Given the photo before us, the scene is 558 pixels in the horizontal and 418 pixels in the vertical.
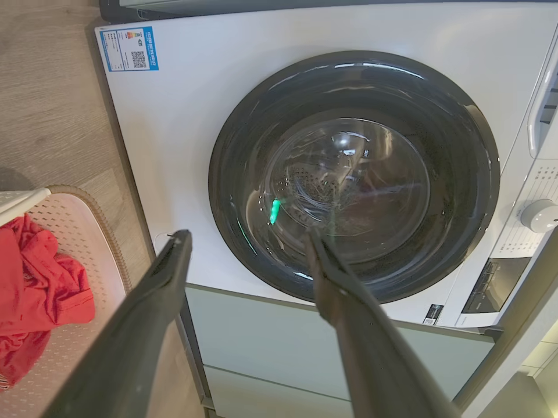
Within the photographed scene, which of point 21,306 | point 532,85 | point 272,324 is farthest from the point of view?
point 272,324

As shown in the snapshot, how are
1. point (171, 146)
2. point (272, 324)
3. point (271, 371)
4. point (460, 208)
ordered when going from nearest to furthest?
point (460, 208), point (171, 146), point (272, 324), point (271, 371)

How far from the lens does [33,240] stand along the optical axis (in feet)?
1.19

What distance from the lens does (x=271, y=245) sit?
601 millimetres

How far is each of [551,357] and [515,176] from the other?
1.39 meters

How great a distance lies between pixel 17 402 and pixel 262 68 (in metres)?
0.60

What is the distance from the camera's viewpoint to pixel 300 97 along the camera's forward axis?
17.43 inches

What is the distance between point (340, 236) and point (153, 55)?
490 mm

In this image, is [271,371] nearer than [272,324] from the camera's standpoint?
No

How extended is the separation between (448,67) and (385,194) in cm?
22.0

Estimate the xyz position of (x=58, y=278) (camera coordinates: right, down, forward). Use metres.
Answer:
(-0.328, 0.104, 0.394)

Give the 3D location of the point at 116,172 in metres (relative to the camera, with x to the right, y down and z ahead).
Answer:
(-0.360, -0.080, 0.600)

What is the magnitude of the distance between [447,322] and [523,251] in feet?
0.74

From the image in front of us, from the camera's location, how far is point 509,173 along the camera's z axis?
1.486 ft

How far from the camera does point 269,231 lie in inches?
23.34

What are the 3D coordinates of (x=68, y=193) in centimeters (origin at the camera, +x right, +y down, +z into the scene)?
(-26.4, -2.0, 33.4)

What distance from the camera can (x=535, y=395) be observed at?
1315 millimetres

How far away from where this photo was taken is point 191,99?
0.50 metres

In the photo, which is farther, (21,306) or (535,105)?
(535,105)

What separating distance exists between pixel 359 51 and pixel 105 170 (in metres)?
0.53

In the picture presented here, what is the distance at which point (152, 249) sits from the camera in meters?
0.77

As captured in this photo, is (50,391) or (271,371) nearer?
(50,391)

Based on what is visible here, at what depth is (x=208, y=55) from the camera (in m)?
0.45
